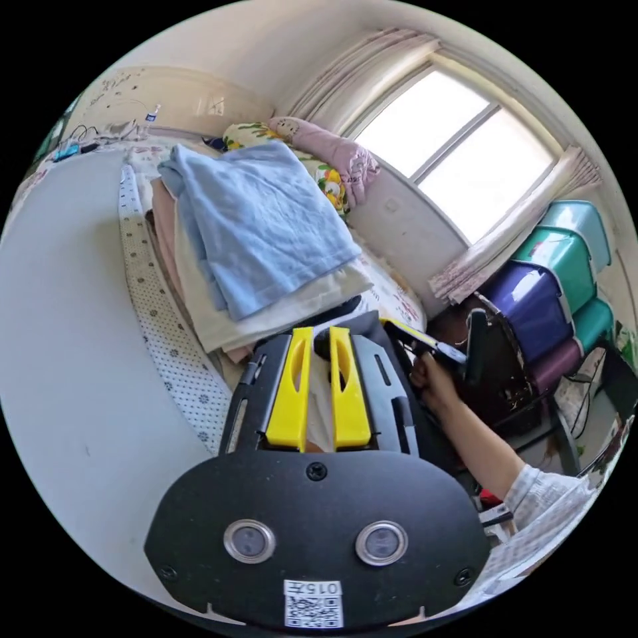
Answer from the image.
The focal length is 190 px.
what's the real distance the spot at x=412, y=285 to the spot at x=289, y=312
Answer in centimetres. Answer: 150.6 centimetres
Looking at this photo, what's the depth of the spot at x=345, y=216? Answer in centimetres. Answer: 143.9 centimetres
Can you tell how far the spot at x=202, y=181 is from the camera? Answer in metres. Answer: 0.216 metres
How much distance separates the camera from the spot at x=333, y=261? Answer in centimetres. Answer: 34.8 centimetres
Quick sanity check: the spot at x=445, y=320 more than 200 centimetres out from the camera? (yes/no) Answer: no
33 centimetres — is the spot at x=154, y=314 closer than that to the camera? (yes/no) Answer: yes
